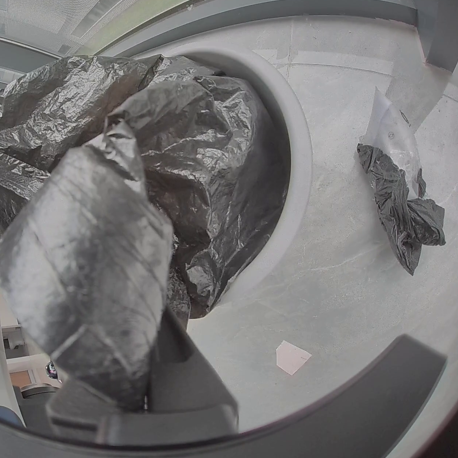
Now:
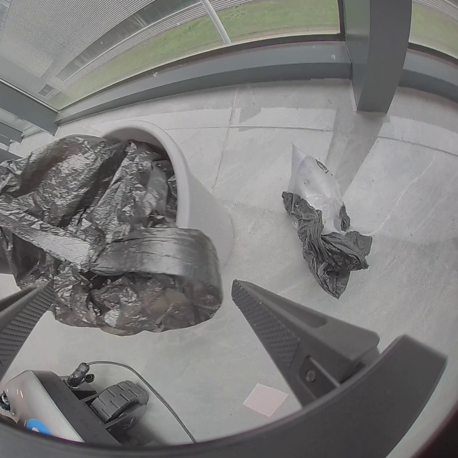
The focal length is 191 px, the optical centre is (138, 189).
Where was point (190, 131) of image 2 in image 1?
hidden
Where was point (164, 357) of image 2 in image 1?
[214, 321]
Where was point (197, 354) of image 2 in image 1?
[251, 320]
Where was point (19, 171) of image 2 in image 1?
moved
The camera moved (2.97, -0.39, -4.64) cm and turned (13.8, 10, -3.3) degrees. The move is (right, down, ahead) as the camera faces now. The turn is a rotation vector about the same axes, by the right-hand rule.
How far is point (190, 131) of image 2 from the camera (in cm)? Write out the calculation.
Same point in image 1: hidden, so can't triangulate
Depth ≈ 44.0 cm
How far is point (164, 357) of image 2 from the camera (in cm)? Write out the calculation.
Same point in image 1: (214, 321)
Lens distortion: too large to triangulate
Depth ≈ 31.2 cm
